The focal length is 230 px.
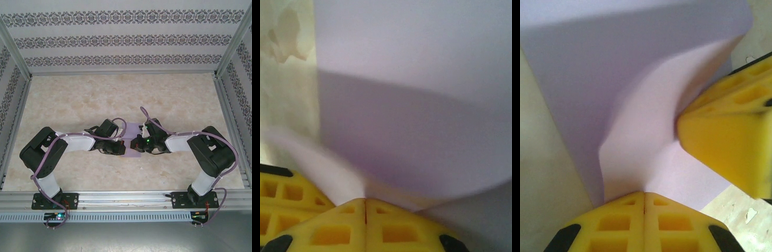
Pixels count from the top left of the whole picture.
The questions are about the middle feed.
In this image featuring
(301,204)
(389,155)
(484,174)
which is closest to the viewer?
(484,174)

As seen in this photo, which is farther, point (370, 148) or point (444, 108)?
point (370, 148)

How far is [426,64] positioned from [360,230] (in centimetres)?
5.2

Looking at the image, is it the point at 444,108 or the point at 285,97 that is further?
the point at 285,97

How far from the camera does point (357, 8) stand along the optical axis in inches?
3.26

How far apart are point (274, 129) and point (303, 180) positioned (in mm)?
61

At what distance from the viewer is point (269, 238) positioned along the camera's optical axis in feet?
0.299

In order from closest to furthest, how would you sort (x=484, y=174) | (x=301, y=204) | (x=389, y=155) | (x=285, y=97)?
(x=484, y=174), (x=389, y=155), (x=301, y=204), (x=285, y=97)

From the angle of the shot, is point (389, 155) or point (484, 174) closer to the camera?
point (484, 174)

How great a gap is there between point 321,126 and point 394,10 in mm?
68

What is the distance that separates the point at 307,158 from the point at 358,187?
0.154ft

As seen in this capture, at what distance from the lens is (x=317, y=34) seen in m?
0.103

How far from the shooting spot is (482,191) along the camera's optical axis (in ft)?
0.221

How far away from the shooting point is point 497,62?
2.26 inches

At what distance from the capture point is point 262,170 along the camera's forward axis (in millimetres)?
117

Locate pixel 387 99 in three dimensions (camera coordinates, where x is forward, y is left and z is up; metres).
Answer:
(0.083, 0.000, 0.010)

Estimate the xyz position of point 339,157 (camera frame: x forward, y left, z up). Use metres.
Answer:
(0.113, 0.023, -0.016)

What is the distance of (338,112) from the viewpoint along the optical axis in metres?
0.105

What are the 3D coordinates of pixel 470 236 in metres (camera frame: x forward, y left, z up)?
(0.073, -0.026, -0.034)

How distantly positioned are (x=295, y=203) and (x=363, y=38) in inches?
3.28

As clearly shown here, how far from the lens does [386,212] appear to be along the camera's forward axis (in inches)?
3.13

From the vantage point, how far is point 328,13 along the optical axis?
9.4 cm

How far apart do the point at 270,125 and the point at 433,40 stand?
5.72 inches
